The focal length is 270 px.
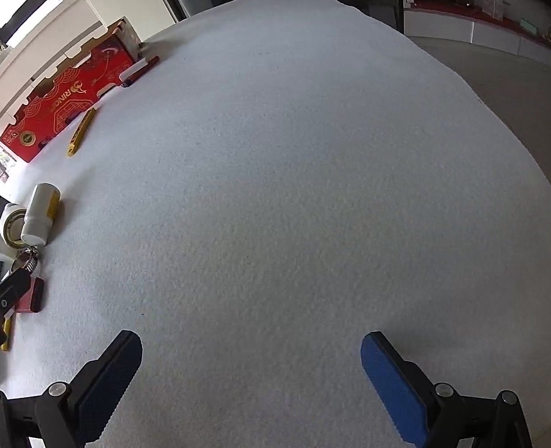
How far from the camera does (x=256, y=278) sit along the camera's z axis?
140 millimetres

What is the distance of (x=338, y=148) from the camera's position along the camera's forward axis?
172 mm

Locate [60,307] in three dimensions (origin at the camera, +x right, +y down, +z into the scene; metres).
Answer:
(-0.177, 0.064, 0.159)

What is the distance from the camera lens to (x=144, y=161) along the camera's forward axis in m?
0.21

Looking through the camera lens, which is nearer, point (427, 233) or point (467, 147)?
point (427, 233)

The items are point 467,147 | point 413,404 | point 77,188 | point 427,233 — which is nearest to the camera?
point 413,404

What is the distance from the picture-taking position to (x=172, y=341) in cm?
13.0

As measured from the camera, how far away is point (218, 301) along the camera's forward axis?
0.450ft

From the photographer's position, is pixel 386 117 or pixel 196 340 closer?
pixel 196 340

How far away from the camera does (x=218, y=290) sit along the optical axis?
0.460 ft

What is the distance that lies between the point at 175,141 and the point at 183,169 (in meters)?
0.04

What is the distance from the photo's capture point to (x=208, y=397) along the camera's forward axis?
0.11 m

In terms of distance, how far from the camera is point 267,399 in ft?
0.35

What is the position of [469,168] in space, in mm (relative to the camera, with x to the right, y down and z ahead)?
(133, -42, 145)

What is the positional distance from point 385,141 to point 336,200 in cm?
6.1

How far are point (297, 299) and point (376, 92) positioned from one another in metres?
0.18

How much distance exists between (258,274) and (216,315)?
0.103ft

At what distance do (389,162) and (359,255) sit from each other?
0.225 ft

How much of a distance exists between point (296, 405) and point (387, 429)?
1.85 inches

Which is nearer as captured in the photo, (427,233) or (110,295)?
(427,233)

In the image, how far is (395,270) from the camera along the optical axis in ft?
0.41

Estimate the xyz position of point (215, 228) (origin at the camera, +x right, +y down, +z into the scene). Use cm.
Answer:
(-3.6, 0.3, 16.0)

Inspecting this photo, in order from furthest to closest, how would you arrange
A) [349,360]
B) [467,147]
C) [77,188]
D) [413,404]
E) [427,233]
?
[77,188] → [467,147] → [427,233] → [349,360] → [413,404]
